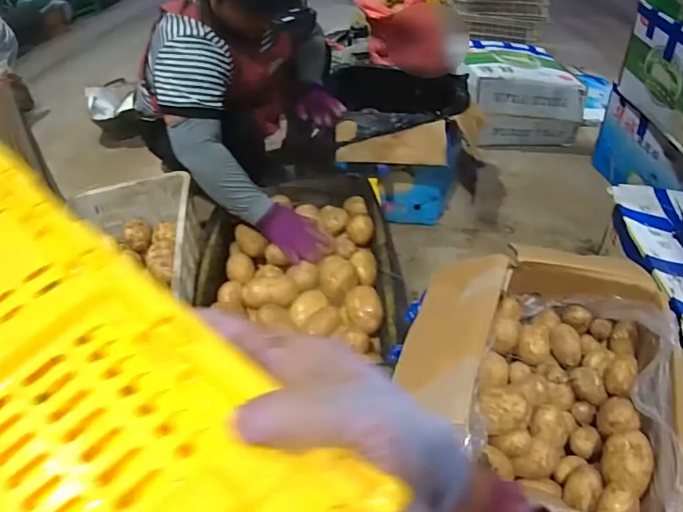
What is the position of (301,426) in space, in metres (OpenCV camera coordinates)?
(-0.015, 0.066, 0.184)

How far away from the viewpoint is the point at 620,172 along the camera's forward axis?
5.076ft

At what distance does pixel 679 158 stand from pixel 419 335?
3.802 ft

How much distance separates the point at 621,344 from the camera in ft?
2.59

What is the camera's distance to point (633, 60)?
1303mm

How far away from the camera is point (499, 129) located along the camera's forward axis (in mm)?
1684

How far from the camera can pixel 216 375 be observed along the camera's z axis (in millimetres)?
222

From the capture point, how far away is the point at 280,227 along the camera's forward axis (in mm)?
1084

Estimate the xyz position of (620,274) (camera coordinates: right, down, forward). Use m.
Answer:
(0.503, 0.012, 0.785)

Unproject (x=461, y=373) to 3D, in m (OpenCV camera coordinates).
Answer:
(0.169, 0.160, 0.655)

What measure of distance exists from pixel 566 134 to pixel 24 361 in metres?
1.91

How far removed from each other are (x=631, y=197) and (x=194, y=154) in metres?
0.97

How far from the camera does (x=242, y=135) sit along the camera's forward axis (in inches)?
45.53

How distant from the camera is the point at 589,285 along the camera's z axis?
794mm

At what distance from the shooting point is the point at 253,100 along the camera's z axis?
117.8cm

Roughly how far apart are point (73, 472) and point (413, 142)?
1.16 meters
